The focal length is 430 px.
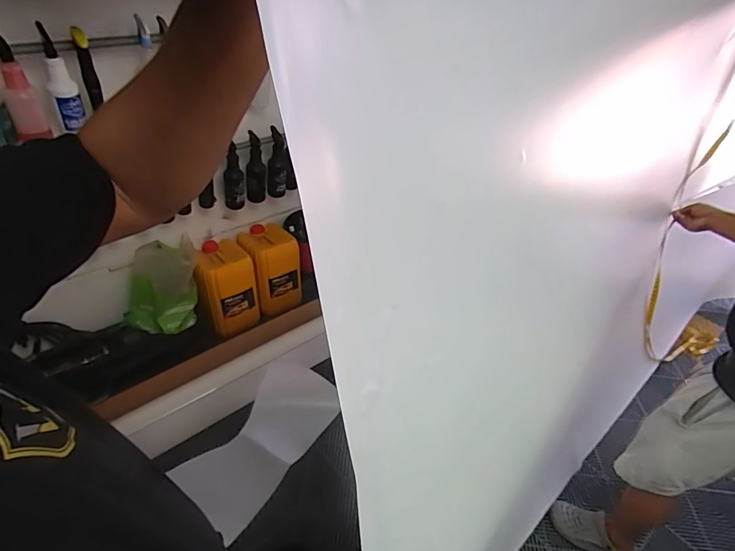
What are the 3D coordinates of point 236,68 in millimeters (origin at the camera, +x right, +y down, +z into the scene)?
(-82, -127, 270)

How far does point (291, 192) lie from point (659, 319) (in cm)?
199.4

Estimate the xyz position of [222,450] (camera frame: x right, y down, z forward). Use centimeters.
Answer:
(-53.9, 64.8, 152.4)

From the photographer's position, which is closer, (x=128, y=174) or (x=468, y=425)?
(x=128, y=174)

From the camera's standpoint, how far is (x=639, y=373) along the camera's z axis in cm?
186.1

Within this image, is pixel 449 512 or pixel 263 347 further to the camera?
pixel 263 347

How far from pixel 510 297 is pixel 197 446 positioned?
1.248 m

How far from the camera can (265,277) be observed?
1950 millimetres

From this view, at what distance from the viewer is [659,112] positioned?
3.613 feet

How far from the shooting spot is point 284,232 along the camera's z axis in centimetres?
206.5

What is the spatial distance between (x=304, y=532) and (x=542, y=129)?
1.404 metres

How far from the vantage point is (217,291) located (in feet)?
5.976

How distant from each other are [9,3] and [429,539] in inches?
64.90

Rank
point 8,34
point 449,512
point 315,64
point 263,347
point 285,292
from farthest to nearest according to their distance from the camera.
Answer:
point 285,292, point 263,347, point 8,34, point 449,512, point 315,64

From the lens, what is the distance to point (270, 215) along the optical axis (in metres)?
2.069

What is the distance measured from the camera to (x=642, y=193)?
4.316 ft

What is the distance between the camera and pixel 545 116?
3.606 ft

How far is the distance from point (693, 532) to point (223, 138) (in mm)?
1925

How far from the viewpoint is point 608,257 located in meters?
1.461

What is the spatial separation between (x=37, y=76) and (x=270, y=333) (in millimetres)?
1131

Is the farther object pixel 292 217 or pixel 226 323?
pixel 292 217

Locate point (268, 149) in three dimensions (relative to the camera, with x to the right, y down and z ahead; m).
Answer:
(-0.425, -0.528, 1.835)

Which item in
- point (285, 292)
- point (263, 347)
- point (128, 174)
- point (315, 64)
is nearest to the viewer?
point (128, 174)
